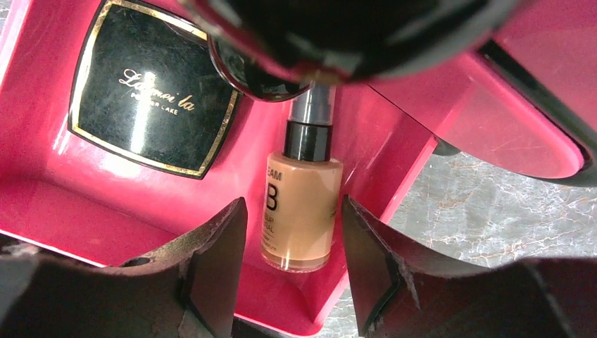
(1) Could you estimate how far pixel x=548, y=128 is from the camera?
Solution: 2.6 inches
(2) distance camera pixel x=27, y=192
Solution: 5.5 inches
(3) If I'm looking through this camera, how far away is pixel x=223, y=200?
Solution: 6.7 inches
(4) What's the distance from my viewpoint to pixel x=380, y=149?
Solution: 6.7 inches
(5) What is the true 3D distance from pixel x=330, y=277 to pixel x=174, y=154?
Solution: 3.9 inches
(6) Estimate the camera's range to pixel x=351, y=264.
Solution: 4.9 inches
(7) quick check: pixel x=330, y=277 or pixel x=174, y=154 closer to cam?
Solution: Pixel x=174, y=154
